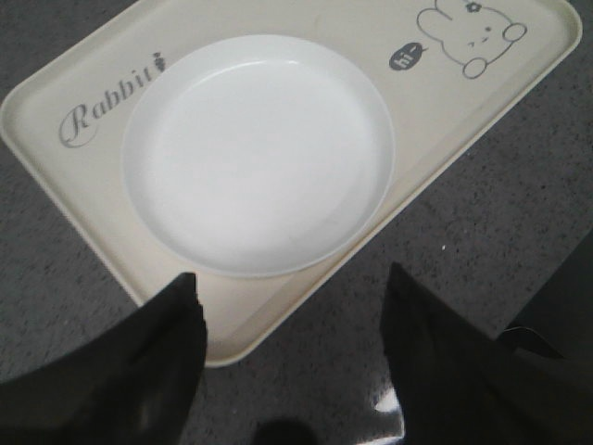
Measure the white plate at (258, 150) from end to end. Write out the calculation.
Physical size ~ 18.2 cm
Edge pixels: (122, 155), (394, 155)
Size in the image = 394 - 122 = 272 px
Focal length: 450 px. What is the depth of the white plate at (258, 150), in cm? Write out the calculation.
Depth = focal length * physical size / size in the image = 450 * 18.2 / 272 = 30.1 cm
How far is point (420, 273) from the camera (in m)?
0.287
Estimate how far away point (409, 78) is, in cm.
33.7
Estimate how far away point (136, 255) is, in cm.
30.0
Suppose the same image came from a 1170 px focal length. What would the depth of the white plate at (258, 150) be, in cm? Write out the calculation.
Depth = focal length * physical size / size in the image = 1170 * 18.2 / 272 = 78.3 cm
